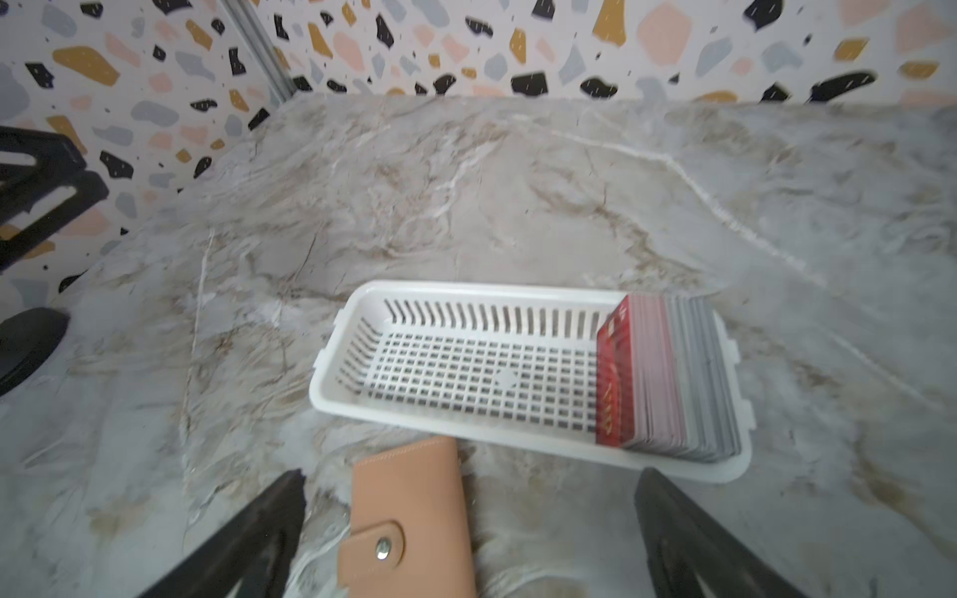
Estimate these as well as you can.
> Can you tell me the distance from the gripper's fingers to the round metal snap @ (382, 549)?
14.6 centimetres, roughly.
